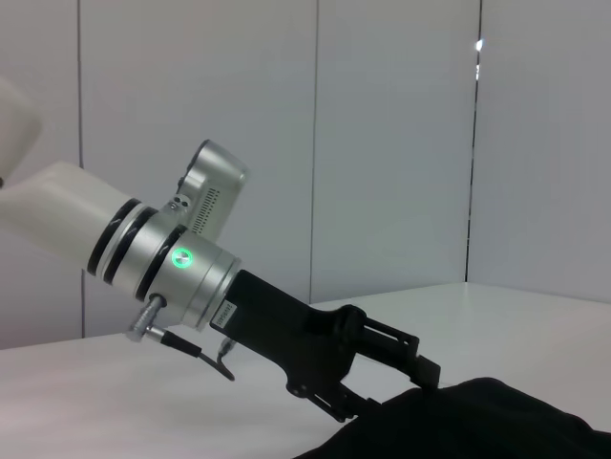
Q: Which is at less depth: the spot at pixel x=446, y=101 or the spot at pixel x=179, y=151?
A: the spot at pixel x=179, y=151
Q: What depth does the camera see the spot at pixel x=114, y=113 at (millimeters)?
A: 834 mm
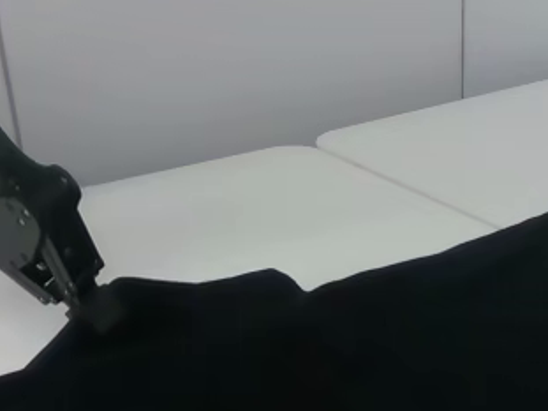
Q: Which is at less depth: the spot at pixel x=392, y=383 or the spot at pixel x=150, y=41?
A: the spot at pixel x=392, y=383
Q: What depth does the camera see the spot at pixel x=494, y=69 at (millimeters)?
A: 977 mm
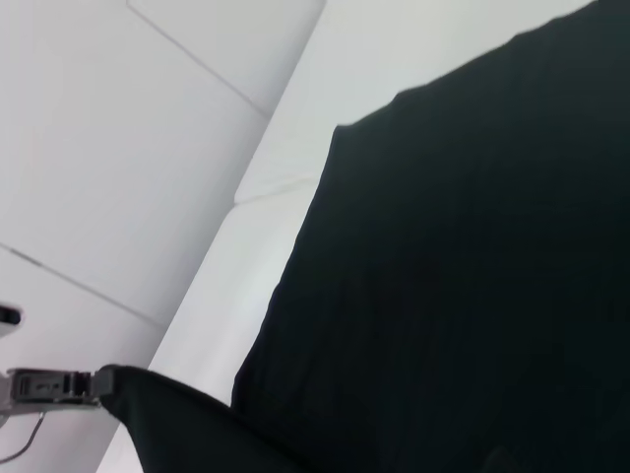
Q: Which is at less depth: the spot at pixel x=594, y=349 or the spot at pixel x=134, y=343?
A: the spot at pixel x=594, y=349
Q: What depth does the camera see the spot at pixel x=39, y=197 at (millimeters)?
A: 858 mm
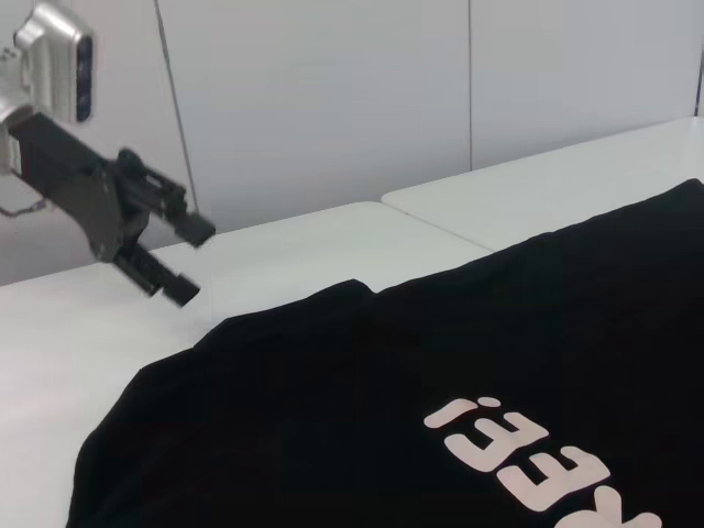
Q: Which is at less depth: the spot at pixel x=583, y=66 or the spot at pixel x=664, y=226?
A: the spot at pixel x=664, y=226
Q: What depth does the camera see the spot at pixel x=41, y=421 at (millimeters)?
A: 446 mm
